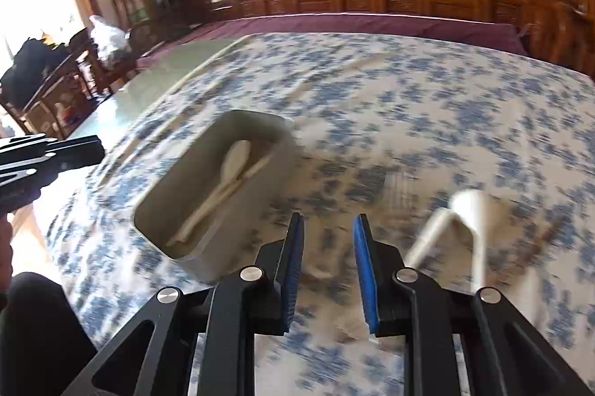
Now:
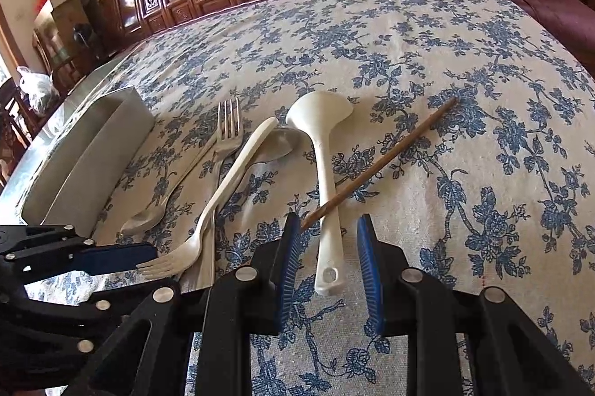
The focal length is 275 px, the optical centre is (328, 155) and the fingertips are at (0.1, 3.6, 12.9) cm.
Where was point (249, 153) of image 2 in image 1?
[432, 239]
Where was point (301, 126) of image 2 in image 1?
[471, 225]
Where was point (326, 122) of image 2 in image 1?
[489, 227]
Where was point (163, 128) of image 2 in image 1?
[315, 169]
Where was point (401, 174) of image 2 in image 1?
[524, 273]
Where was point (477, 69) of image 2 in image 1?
[577, 187]
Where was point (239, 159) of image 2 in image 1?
[424, 243]
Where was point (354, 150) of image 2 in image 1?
[497, 248]
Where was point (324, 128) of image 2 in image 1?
[488, 232]
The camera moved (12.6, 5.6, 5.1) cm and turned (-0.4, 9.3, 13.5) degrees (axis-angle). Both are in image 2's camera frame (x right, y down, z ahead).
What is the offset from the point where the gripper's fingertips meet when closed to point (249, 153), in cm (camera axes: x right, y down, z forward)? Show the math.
Same point in image 1: (432, 239)
Lens distortion: too large to triangulate
Depth by eye ≈ 18.8 cm
Right of the camera ≈ -5.6 cm
Down from the camera ≈ -0.2 cm
Offset = (right, down, depth) - fingertips = (-5.6, -0.2, 18.8) - (0.1, 3.6, 12.9) = (-5.7, -3.8, 5.9) cm
Between the fingers? no
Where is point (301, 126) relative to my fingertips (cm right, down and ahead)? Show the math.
Same point in image 1: (471, 225)
Lens distortion: too large to triangulate
Depth by eye ≈ 19.9 cm
Right of the camera = (x - centre x) × depth / focal length = (301 - 328) × 19.9 / 275 = -2.0 cm
Down from the camera = (y - centre y) × depth / focal length = (126 - 155) × 19.9 / 275 = -2.1 cm
Offset = (right, down, depth) - fingertips = (-2.0, -2.1, 19.9) - (0.1, 3.6, 12.9) = (-2.1, -5.7, 7.0) cm
Between the fingers? no
